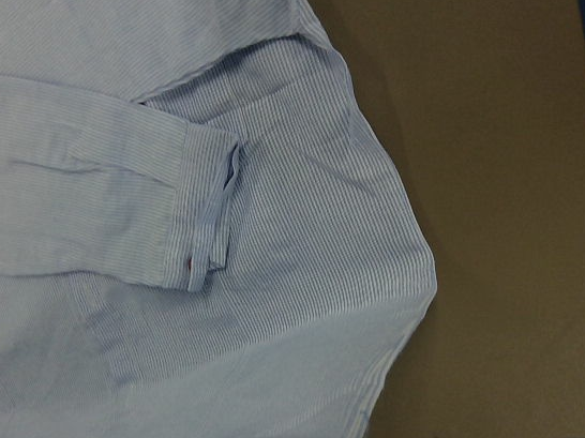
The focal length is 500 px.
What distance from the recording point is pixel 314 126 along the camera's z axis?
0.316m

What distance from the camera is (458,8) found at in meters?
0.282

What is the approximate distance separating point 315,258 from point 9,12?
28.9 centimetres

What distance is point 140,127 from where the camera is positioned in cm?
34.6

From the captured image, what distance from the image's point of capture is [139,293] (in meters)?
0.380

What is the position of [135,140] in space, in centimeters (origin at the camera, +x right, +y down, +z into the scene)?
(-11.1, -5.6, 35.4)

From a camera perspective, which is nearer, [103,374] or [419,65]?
[419,65]

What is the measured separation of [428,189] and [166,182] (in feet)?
0.588

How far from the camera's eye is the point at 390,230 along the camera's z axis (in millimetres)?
310

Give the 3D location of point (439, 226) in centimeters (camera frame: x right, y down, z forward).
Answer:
(9.2, 0.5, 30.9)

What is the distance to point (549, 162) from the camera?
0.284 metres

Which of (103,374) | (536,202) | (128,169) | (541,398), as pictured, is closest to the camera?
(536,202)

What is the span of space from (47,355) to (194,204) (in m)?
0.204

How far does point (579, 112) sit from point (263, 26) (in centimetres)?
19.0

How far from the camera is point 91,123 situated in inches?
14.21

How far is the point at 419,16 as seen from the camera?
0.289 meters

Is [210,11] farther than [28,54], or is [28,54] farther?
[28,54]

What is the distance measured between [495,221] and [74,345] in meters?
0.340

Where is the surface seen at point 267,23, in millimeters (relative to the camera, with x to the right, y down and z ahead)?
(-16, -122, 310)

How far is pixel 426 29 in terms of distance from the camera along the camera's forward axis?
289 mm

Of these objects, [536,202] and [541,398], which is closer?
[536,202]

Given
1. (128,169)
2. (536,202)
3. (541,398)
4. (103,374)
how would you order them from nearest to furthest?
(536,202)
(541,398)
(128,169)
(103,374)

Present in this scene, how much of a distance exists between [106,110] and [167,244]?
0.340 feet
